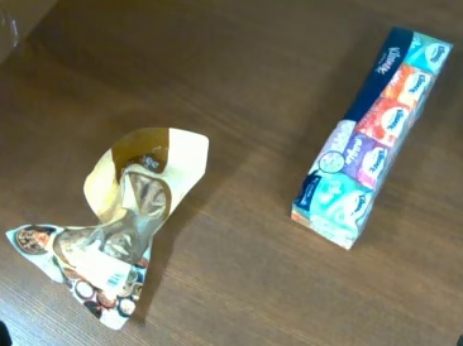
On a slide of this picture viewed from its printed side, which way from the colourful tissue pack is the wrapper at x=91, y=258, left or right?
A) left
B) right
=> A
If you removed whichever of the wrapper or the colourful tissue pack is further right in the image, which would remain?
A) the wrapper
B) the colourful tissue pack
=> A
